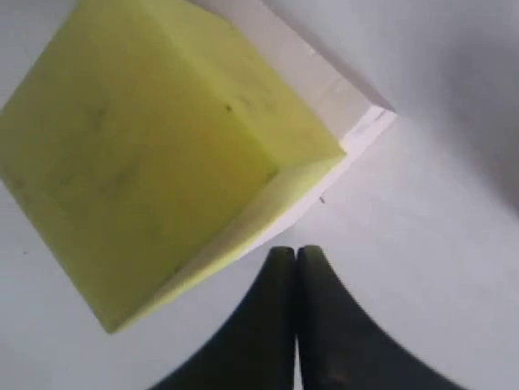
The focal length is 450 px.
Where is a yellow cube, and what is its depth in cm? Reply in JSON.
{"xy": [157, 144], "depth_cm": 10.0}
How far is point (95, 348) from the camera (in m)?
0.288
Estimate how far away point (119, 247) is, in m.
0.105
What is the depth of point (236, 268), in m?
0.251
